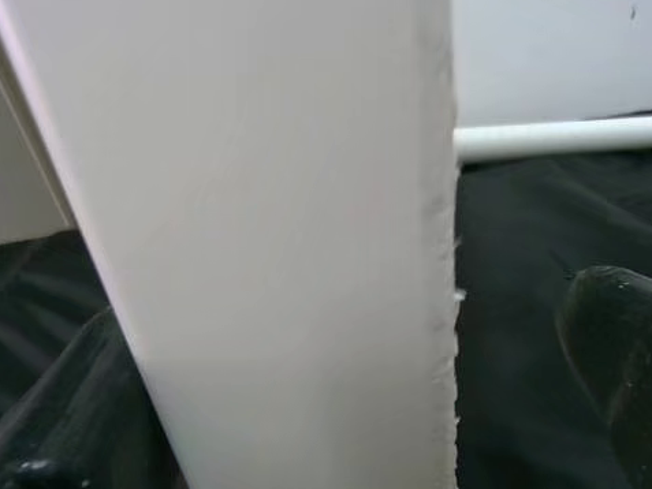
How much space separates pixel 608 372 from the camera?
7.9 centimetres

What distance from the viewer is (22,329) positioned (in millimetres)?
427

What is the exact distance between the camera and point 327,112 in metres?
0.053

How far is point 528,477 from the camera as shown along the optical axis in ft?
0.791

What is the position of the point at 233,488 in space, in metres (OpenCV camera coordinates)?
(-0.013, 0.033, 0.073)

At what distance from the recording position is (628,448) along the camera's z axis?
74 millimetres

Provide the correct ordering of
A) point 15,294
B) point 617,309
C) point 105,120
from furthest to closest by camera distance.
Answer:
point 15,294, point 617,309, point 105,120

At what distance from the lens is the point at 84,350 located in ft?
0.220

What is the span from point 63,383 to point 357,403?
0.111ft

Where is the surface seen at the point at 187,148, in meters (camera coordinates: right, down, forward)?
(-0.013, -0.009, 0.055)

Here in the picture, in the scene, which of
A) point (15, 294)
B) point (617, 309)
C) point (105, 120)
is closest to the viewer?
point (105, 120)

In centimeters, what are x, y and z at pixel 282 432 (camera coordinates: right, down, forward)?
(-0.5, 2.3, 6.8)

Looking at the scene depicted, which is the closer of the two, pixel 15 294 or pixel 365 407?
pixel 365 407

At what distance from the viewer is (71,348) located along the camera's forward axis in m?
0.068

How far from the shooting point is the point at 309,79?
0.172ft

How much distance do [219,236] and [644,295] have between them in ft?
0.196

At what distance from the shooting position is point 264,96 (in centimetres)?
5.3

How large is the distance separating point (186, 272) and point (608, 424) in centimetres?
6.4

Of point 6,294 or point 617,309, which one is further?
point 6,294

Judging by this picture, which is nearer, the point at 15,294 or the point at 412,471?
the point at 412,471

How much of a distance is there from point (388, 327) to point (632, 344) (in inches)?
1.50

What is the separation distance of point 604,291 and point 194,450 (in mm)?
65
